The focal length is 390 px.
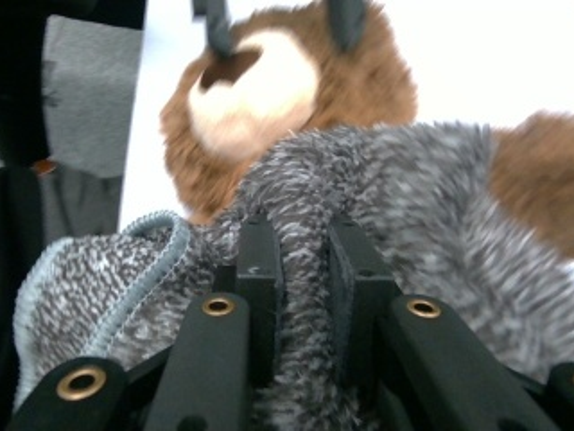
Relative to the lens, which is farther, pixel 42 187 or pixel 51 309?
pixel 42 187

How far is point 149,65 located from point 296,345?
30.6 cm

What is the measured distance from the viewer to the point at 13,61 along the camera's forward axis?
14.33 inches

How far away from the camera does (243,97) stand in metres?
0.162

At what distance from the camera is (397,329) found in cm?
6.6

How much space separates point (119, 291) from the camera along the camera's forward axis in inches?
3.14

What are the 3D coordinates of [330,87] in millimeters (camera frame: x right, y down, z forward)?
(19, -57, 174)

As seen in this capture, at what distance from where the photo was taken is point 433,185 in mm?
116

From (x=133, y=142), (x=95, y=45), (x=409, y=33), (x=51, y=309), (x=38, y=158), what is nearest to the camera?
(x=51, y=309)

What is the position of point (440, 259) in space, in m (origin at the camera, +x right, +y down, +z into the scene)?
(0.037, 0.011, 0.098)

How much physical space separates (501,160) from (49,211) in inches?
13.44

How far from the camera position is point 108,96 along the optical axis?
49.26 inches

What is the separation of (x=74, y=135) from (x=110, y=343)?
1253mm

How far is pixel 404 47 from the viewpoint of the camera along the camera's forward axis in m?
0.384

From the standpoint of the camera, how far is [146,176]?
25.2cm

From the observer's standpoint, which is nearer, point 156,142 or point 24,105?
point 156,142

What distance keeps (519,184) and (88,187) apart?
0.375m
